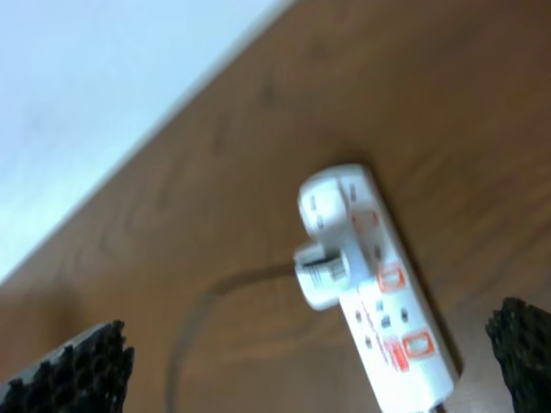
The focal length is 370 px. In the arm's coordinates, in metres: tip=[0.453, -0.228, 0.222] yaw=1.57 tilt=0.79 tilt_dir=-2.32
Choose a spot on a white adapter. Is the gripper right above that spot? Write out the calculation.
White adapter: at (352, 265)
Where the gripper would land: (481, 270)
Error right in the image ≈ -0.080 m
Error up in the image ≈ 0.003 m
Image right, in the arm's axes = (cos(yaw), sin(yaw)) = (cos(1.57), sin(1.57)) = (0.001, 1.000)
Image up, in the arm's axes = (-sin(yaw), cos(yaw)) = (-1.000, 0.001)
Move = error right × image right + error up × image up = -0.080 × (0.001, 1.000) + 0.003 × (-1.000, 0.001) = (-0.003, -0.080) m
Goal = tip + move = (0.453, -0.228) + (-0.003, -0.080) = (0.450, -0.308) m
Distance to move = √((-0.003)² + (-0.080)²) = 0.080 m
Lined up (within 0.02 m)? 0.080 ≥ 0.02, so no
